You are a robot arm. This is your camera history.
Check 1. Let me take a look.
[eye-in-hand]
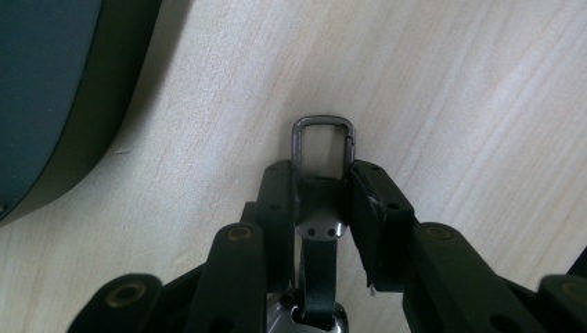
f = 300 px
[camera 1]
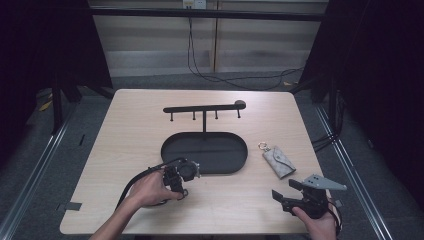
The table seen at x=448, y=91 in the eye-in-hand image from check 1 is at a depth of 10.3 cm.
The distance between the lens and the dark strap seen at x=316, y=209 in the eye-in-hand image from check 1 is 8.7 cm.
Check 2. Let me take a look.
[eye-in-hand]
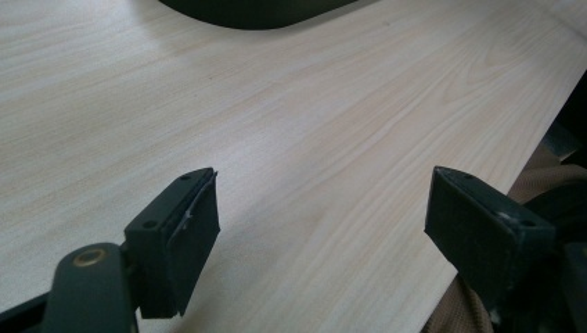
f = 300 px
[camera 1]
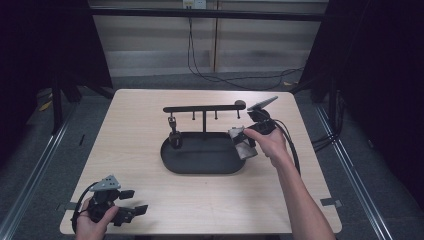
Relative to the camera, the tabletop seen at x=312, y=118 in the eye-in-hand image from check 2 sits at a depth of 17.5 cm.
